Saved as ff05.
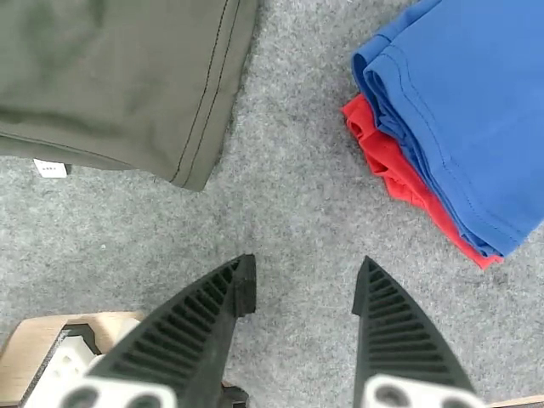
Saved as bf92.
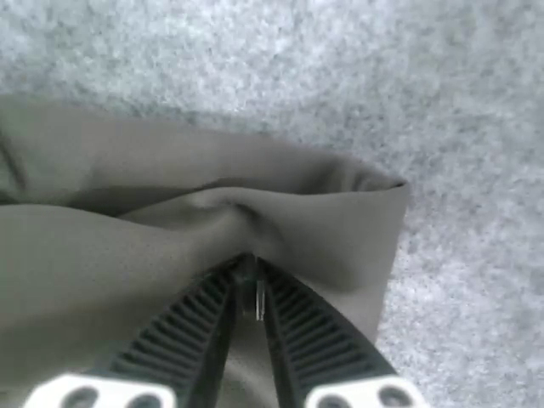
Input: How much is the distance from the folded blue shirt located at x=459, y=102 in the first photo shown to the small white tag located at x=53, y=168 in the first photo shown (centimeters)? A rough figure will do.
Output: 23
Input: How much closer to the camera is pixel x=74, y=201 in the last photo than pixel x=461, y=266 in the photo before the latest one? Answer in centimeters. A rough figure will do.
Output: 16
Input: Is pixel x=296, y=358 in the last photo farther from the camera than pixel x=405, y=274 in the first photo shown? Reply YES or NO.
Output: NO
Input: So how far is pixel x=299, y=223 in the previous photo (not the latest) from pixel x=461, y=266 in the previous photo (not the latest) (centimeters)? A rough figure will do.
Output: 13
